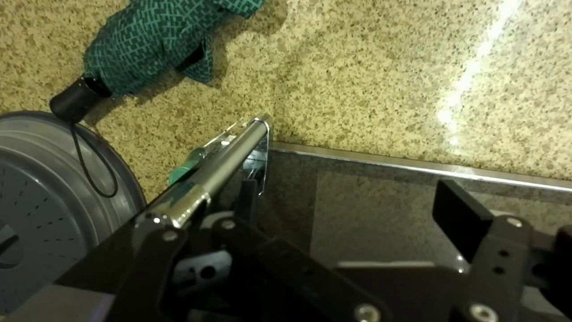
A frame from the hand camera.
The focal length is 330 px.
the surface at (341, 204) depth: 37.1 centimetres
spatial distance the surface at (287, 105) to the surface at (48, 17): 28.0 centimetres
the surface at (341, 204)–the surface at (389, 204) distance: 5.3 centimetres
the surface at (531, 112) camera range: 33.2 centimetres
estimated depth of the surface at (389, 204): 36.2 centimetres
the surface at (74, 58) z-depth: 37.1 centimetres
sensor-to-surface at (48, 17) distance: 36.0 centimetres
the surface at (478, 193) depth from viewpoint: 34.9 centimetres
